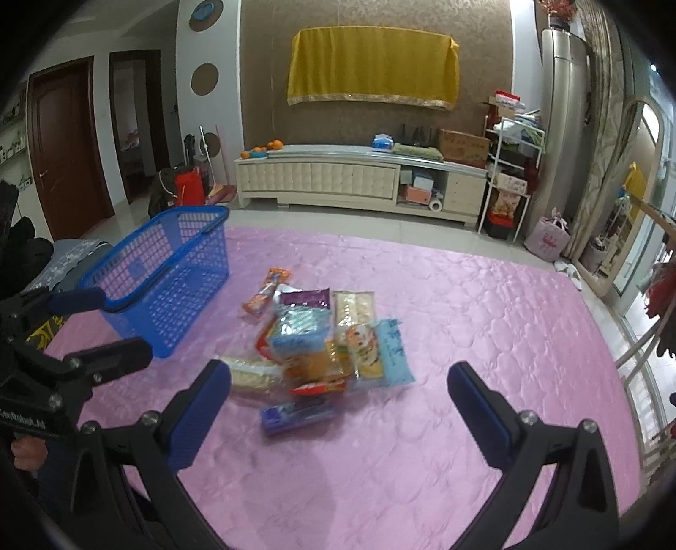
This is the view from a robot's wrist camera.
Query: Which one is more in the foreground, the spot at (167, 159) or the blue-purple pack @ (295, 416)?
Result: blue-purple pack @ (295, 416)
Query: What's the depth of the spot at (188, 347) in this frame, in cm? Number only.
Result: 33.4
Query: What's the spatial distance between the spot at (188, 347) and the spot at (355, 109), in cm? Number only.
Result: 186.3
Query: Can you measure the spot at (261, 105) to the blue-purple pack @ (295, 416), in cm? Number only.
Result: 215.9
